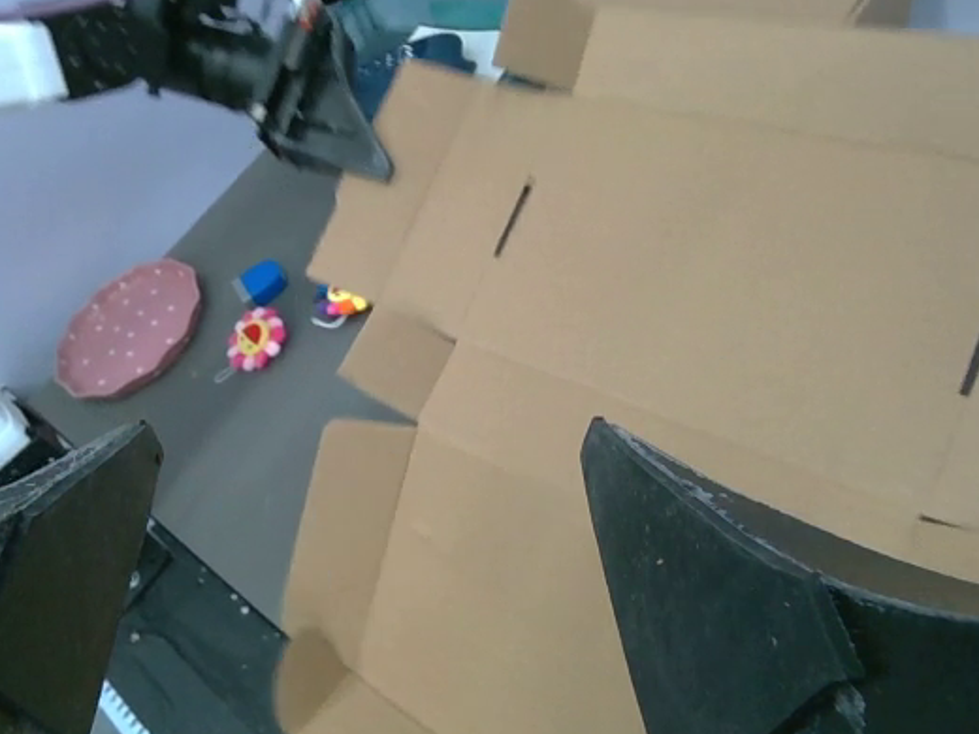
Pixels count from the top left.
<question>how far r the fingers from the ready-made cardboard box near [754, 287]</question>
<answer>about 320 millimetres</answer>
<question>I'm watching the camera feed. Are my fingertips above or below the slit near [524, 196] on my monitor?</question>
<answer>below</answer>
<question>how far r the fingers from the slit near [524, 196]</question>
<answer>about 355 millimetres</answer>
